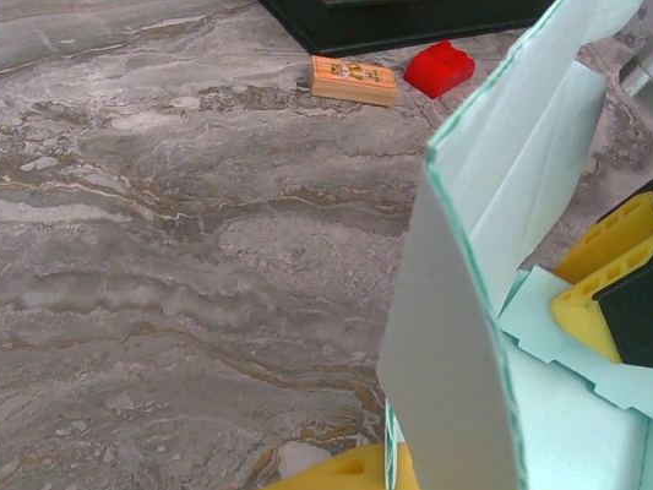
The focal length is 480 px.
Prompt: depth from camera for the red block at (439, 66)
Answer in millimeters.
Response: 373 millimeters

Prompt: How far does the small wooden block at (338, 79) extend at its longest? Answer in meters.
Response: 0.059 meters

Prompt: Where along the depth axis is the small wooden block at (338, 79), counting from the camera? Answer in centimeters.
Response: 33.6 centimeters

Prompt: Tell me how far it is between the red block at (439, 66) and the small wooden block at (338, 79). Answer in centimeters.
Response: 8.8 centimeters

